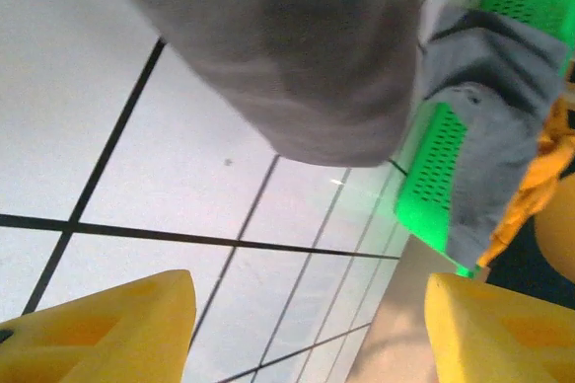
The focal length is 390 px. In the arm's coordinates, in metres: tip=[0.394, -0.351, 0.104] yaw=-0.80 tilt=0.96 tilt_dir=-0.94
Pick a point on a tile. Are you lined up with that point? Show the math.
Tile: at (185, 170)
Where the gripper would land, going straight down: (99, 163)
Gap right in the picture ≈ 0.034 m
Gap up in the picture ≈ -0.023 m
Picture right, in the arm's axes = (cos(yaw), sin(yaw)) = (cos(-0.80), sin(-0.80)) = (0.697, -0.717)
Picture up, in the arm's axes = (-sin(yaw), cos(yaw)) = (0.717, 0.697)
Move = gap right × picture right + gap up × picture up = 0.034 × (0.697, -0.717) + (-0.023) × (0.717, 0.697) = (0.007, -0.040) m
Target = tip + move = (0.394, -0.351) + (0.007, -0.040) = (0.401, -0.391) m
Distance to move = √(0.007² + (-0.040)²) = 0.041 m
Lined up (within 0.02 m)? 0.041 ≥ 0.02, so no
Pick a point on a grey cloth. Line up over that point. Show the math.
Grey cloth: at (493, 66)
Where the gripper would land, going straight down: (99, 163)
Gap right in the picture ≈ 0.325 m
Gap up in the picture ≈ -0.051 m (as if seen from straight overhead; perspective puts the point's pixel above the landing spot)
Picture right, in the arm's axes = (cos(yaw), sin(yaw)) = (cos(-0.80), sin(-0.80)) = (0.697, -0.717)
Picture up, in the arm's axes = (-sin(yaw), cos(yaw)) = (0.717, 0.697)
Move = gap right × picture right + gap up × picture up = 0.325 × (0.697, -0.717) + (-0.051) × (0.717, 0.697) = (0.190, -0.269) m
Target = tip + move = (0.394, -0.351) + (0.190, -0.269) = (0.584, -0.620) m
Distance to move = √(0.190² + (-0.269)²) = 0.329 m
Lined up before the move (within 0.02 m)? 0.329 ≥ 0.02, so no
